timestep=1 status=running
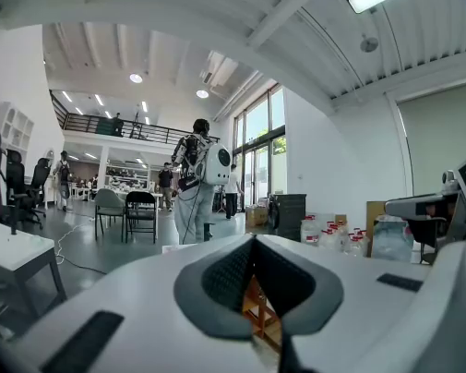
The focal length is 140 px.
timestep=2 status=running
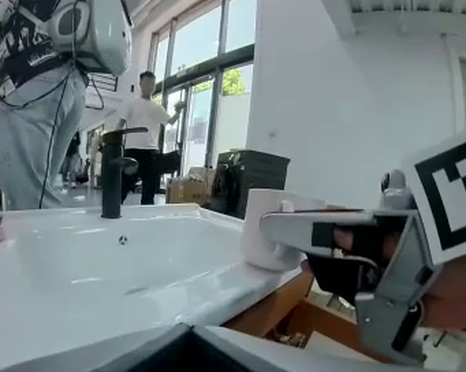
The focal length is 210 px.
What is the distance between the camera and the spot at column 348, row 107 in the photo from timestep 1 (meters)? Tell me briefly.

Somewhere near 1.7 m.

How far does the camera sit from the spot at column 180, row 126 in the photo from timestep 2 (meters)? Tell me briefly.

That's 4.0 m.

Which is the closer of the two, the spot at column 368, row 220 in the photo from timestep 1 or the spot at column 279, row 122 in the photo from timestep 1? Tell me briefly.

the spot at column 368, row 220 in the photo from timestep 1

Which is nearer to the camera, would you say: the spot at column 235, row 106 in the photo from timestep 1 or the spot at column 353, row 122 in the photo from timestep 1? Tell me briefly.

That's the spot at column 353, row 122 in the photo from timestep 1.

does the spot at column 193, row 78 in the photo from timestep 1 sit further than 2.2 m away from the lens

Yes.

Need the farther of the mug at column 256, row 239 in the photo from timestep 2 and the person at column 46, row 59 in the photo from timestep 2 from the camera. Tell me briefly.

The person is further away.

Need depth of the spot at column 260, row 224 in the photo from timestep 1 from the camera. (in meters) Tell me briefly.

The depth is 3.2 m.

